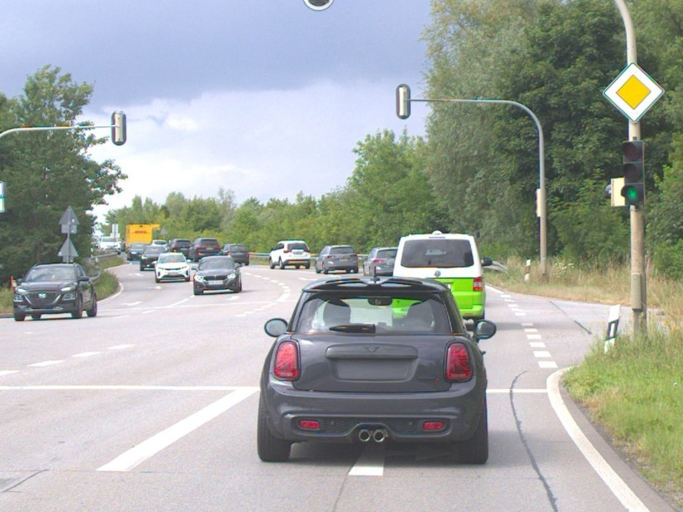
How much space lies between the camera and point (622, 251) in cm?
6710

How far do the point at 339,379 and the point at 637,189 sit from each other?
64.7 metres

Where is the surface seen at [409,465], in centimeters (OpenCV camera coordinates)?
(51, 157, 1643)

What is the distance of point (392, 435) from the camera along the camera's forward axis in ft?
52.1

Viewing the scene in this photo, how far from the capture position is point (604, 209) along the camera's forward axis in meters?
67.8

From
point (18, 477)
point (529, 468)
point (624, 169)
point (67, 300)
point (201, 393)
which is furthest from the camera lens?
point (624, 169)

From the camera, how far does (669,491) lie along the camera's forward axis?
1472 centimetres

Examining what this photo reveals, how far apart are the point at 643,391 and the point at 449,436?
8.00 metres

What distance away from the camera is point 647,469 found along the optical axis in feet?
53.5

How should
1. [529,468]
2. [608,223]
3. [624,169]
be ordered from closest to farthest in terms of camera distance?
1. [529,468]
2. [608,223]
3. [624,169]

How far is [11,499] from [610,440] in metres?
6.69

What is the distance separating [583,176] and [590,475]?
2545 inches

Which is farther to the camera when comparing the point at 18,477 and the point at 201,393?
the point at 201,393

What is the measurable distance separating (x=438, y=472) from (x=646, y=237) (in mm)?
53102

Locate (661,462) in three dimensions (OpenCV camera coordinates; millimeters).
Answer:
(2455, 1573, 16759)

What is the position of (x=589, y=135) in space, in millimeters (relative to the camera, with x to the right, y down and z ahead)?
(9002, -4353, 79303)

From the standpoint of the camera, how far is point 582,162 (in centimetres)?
7848

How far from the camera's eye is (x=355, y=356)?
1547cm

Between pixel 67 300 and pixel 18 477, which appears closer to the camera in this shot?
pixel 18 477

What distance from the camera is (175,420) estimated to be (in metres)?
20.6

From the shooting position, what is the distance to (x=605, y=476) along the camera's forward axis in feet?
51.7

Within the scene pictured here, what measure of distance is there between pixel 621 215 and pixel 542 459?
2004 inches

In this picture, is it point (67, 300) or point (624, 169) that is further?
point (624, 169)
